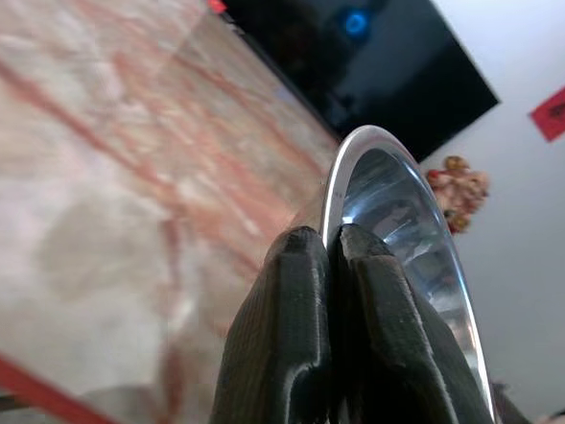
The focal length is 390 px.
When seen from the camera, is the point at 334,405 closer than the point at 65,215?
Yes

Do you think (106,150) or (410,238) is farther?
(106,150)

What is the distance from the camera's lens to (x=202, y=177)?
1.057 feet

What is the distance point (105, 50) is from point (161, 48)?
0.12 meters

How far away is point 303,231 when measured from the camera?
0.09 metres

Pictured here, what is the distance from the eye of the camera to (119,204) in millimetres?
227

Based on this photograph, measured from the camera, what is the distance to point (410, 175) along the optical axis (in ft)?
0.57

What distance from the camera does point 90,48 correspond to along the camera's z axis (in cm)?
31.9

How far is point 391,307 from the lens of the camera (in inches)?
2.46

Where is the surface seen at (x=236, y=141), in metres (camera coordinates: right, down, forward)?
(-0.051, -0.078, 0.437)

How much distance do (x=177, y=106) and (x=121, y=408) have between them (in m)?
0.29

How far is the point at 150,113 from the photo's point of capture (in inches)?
12.74

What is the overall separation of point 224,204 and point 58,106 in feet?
0.44

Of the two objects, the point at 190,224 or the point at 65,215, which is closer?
the point at 65,215

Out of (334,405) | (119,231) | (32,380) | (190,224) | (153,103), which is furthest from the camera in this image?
(153,103)

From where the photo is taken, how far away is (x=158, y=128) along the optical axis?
1.047 ft

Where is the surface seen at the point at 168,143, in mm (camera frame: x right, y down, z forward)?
(-91, -54, 314)

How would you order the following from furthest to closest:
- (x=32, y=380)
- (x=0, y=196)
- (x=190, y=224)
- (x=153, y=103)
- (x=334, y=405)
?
1. (x=153, y=103)
2. (x=190, y=224)
3. (x=0, y=196)
4. (x=32, y=380)
5. (x=334, y=405)

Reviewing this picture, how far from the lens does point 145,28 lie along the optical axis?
453 millimetres

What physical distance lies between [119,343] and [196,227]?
0.362 ft

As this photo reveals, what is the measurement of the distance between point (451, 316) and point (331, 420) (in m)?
0.15

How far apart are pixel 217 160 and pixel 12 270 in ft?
0.74

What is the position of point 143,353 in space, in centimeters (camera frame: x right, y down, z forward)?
(-6.2, 6.3, 17.5)
